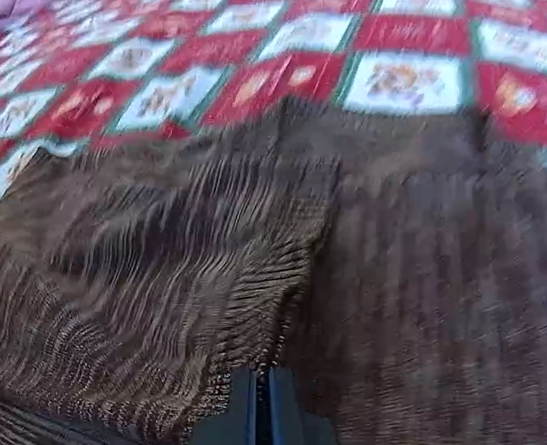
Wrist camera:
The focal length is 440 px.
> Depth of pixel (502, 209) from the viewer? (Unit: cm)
Roughly 17.7 centimetres from the viewpoint.
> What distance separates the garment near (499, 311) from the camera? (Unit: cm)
Maybe 14.2 centimetres.
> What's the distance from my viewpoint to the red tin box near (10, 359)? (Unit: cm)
I don't see any red tin box in this image.
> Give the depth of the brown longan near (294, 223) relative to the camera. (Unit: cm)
I can't tell, because I don't see any brown longan.
